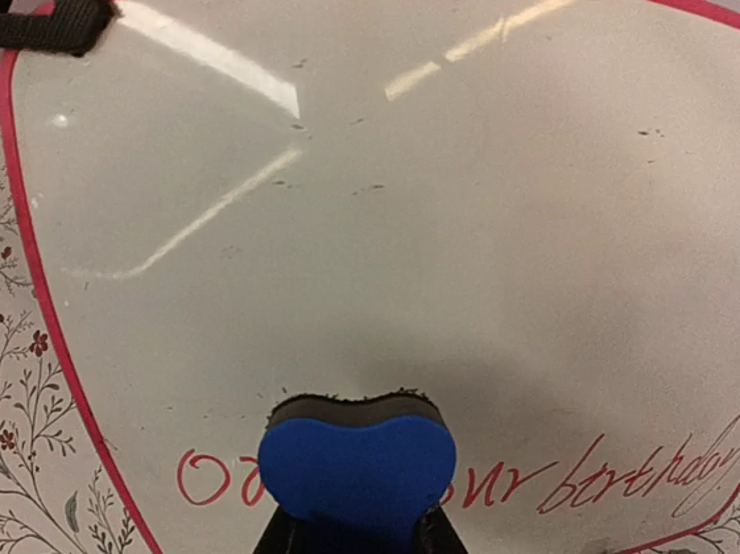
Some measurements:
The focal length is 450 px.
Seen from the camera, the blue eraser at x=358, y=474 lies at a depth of 8 cm.
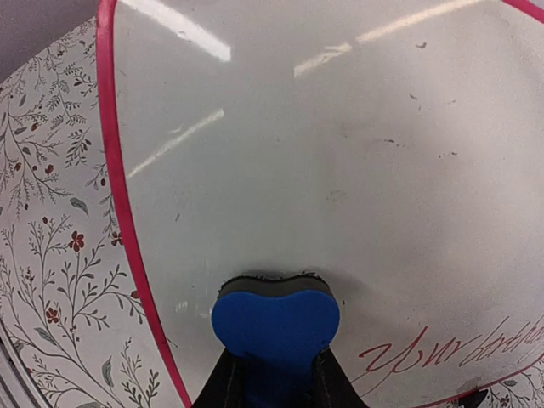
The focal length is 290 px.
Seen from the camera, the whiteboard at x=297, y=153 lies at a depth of 9 cm.
